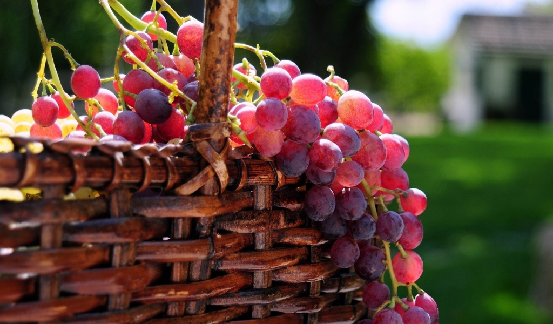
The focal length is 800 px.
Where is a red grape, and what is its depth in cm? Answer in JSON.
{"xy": [190, 39], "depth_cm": 44.4}
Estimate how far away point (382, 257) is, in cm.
45.2
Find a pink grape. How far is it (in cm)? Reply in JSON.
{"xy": [355, 109], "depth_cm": 43.5}
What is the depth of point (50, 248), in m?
0.354
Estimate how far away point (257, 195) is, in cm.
41.8
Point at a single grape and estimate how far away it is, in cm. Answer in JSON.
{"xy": [370, 152], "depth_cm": 44.3}
